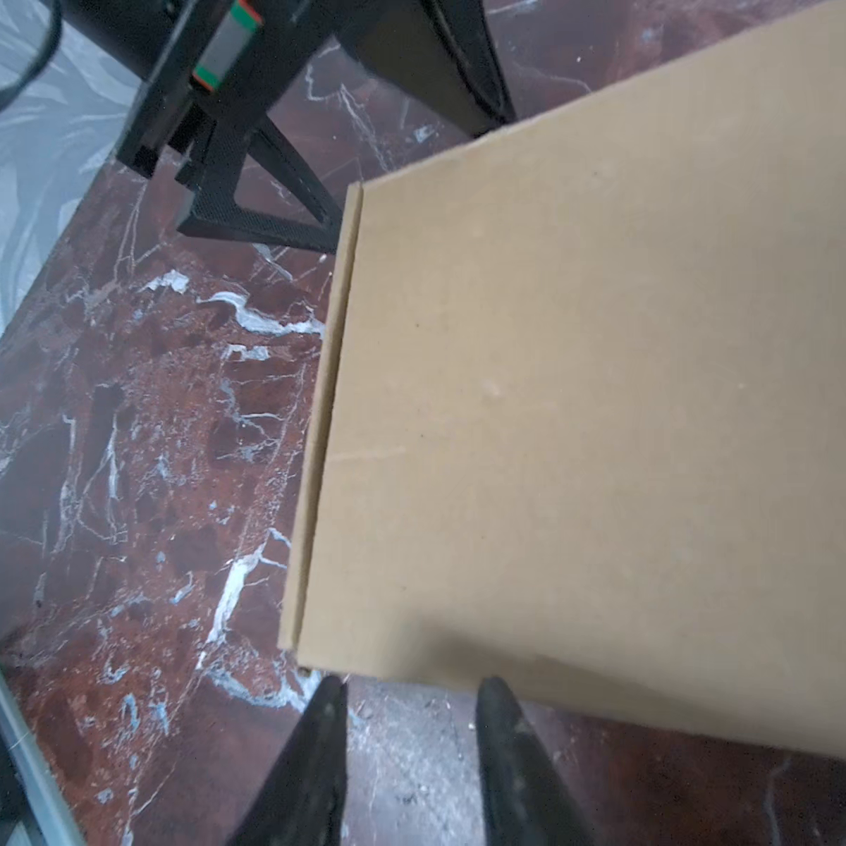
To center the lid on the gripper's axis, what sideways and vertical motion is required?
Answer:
right 2.3 inches; up 1.8 inches
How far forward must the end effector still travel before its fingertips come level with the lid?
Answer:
~1.3 inches
